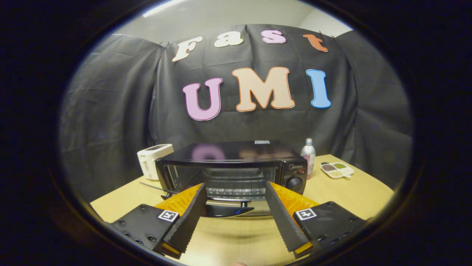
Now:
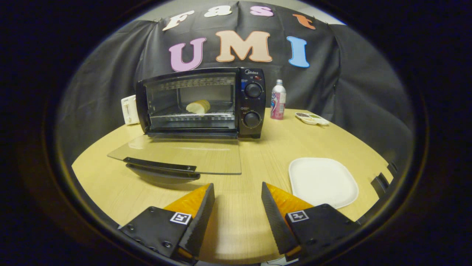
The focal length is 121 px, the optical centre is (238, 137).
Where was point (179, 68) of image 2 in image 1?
[197, 116]
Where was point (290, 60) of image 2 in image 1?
[313, 102]
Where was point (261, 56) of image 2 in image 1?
[284, 101]
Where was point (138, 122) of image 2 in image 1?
[158, 180]
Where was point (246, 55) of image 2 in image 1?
[267, 102]
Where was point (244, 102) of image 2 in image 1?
hidden
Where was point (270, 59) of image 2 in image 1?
[292, 104]
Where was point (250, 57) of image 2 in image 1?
[273, 103]
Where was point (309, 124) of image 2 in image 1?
[335, 179]
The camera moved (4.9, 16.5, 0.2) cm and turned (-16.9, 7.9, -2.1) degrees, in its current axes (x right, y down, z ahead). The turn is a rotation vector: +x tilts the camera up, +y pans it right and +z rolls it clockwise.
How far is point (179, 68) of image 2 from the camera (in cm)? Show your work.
Same point in image 1: (197, 116)
Lens distortion: too large to triangulate
Estimated depth ~ 62.7 cm
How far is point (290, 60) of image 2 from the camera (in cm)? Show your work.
Same point in image 1: (313, 102)
Lens distortion: too large to triangulate
Estimated depth ~ 57.8 cm
